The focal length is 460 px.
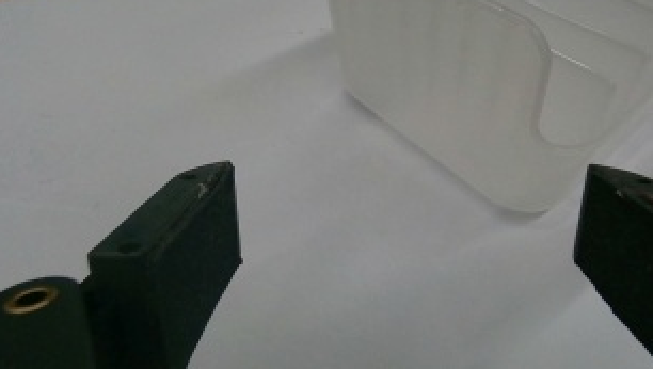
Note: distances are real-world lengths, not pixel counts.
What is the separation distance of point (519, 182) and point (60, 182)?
206mm

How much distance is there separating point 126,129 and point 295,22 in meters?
0.127

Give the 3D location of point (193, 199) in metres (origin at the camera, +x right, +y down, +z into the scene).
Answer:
(-0.024, 0.003, 0.085)

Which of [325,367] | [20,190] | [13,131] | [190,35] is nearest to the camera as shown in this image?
[325,367]

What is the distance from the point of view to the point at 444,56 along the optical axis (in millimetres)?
165

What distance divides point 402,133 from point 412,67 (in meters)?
0.046

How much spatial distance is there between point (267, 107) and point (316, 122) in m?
0.030

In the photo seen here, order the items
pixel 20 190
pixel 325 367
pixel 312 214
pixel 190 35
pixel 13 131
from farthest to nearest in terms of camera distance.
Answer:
pixel 190 35 → pixel 13 131 → pixel 20 190 → pixel 312 214 → pixel 325 367

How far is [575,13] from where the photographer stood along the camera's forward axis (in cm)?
24.2

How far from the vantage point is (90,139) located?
0.245 m

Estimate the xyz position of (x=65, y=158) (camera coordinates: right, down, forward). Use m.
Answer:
(-0.128, -0.013, 0.237)

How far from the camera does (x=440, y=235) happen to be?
19.2 centimetres

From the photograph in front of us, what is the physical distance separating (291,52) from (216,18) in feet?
0.224

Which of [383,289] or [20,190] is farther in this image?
[20,190]

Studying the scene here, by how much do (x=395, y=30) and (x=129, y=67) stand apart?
0.178 metres

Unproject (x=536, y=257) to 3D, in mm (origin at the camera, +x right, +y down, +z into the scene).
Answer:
(85, 29, 181)

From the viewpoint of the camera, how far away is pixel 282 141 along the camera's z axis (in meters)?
0.234

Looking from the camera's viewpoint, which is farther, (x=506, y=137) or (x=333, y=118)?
(x=333, y=118)

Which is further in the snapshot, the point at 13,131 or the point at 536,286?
the point at 13,131

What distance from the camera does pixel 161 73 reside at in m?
0.277

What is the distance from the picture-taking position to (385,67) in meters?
0.201

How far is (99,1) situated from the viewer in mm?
338

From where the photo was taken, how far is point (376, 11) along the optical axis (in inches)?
7.20
